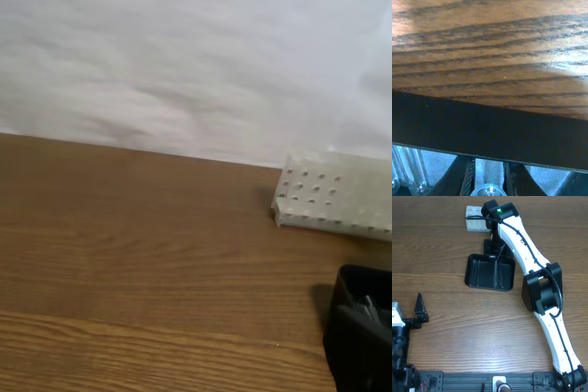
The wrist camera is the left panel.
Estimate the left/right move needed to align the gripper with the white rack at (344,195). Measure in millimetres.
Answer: Around 228 mm right.
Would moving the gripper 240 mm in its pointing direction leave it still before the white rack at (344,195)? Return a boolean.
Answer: true
